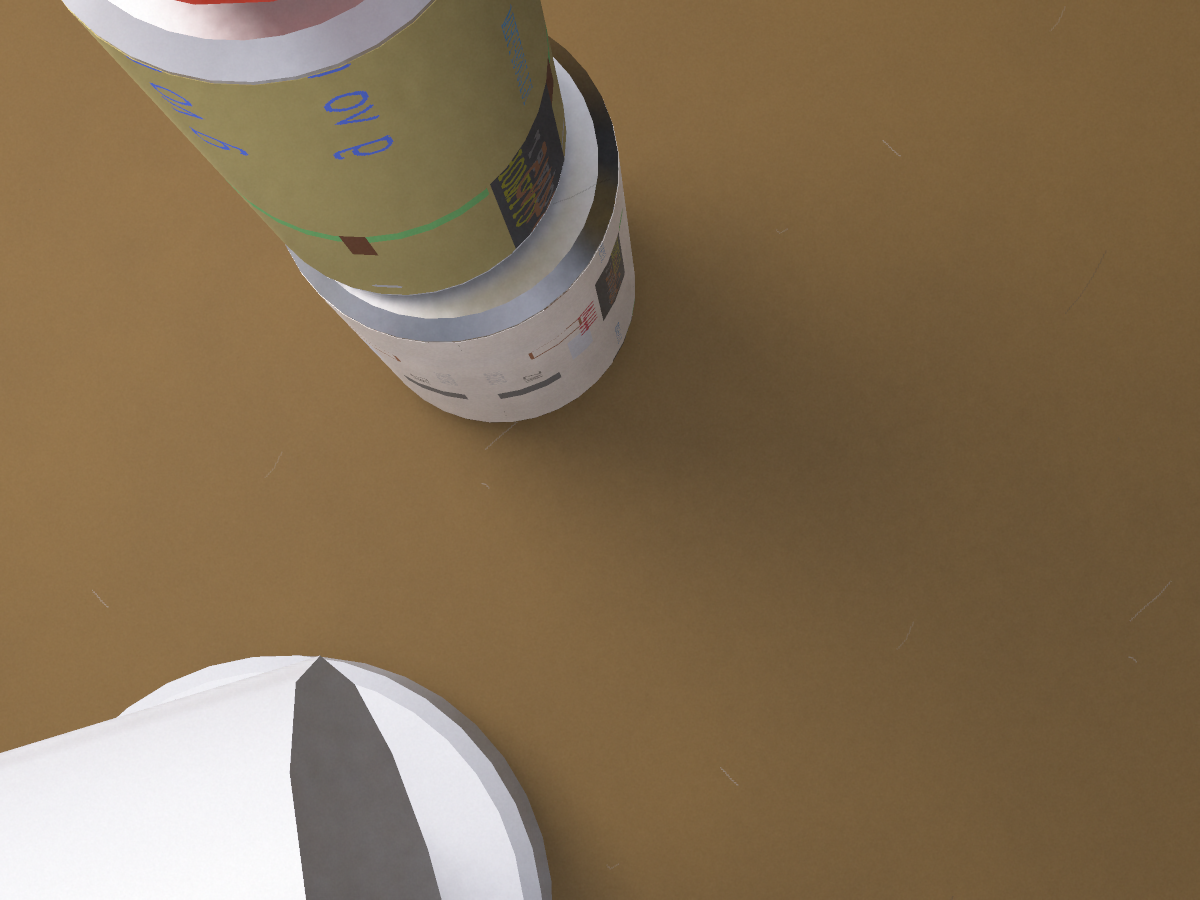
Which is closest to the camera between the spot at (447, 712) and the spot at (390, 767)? The spot at (390, 767)
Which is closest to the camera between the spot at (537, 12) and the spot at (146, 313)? The spot at (537, 12)
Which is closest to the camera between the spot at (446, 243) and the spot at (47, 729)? The spot at (446, 243)
